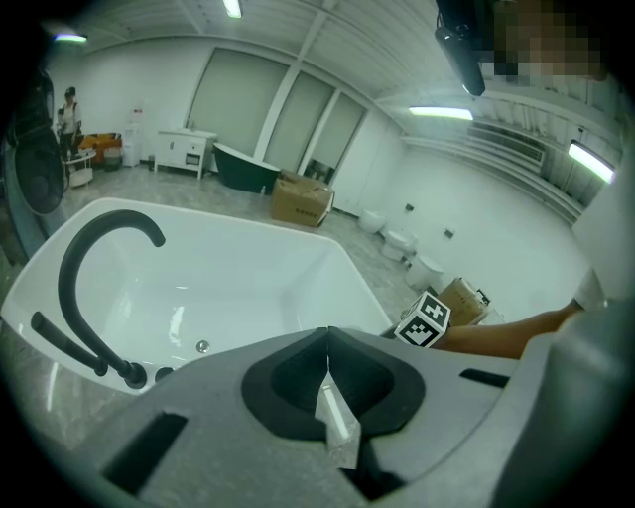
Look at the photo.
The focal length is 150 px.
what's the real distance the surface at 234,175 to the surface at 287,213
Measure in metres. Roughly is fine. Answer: 1.3 m
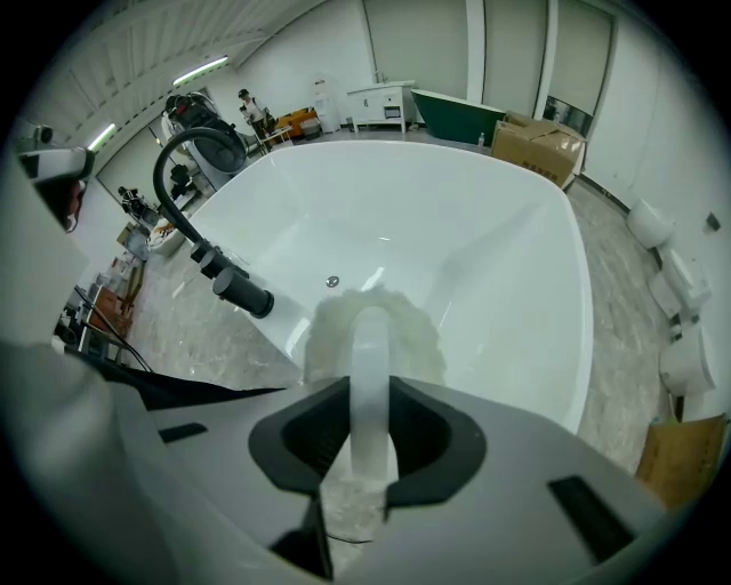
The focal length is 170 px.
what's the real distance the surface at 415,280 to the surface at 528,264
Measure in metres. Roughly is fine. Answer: 0.5 m
